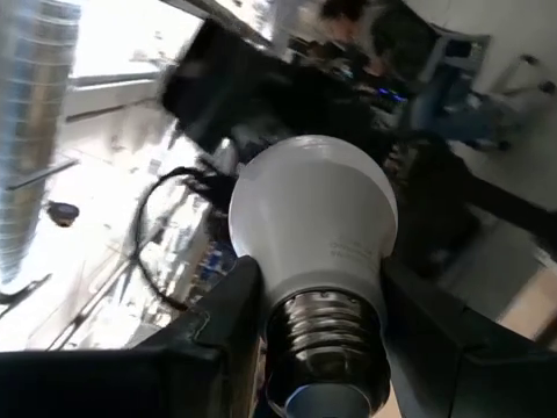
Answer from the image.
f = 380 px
(1) depth of the spot at pixel (487, 281)
Round it. Reply in plain English.
Solution: The spot at pixel (487, 281) sits 2.1 m from the camera.
(2) depth of the spot at pixel (176, 95)
Round it. Reply in plain English.
Solution: The spot at pixel (176, 95) sits 0.2 m from the camera.
(3) depth of the spot at pixel (51, 38)
Round it. Reply in plain English.
Solution: The spot at pixel (51, 38) sits 2.2 m from the camera.
(4) depth of the spot at pixel (67, 80)
Round it. Reply in plain English.
Solution: The spot at pixel (67, 80) sits 2.4 m from the camera.
(5) depth of the spot at pixel (549, 103)
Round it. Reply in plain English.
Solution: The spot at pixel (549, 103) sits 2.2 m from the camera.
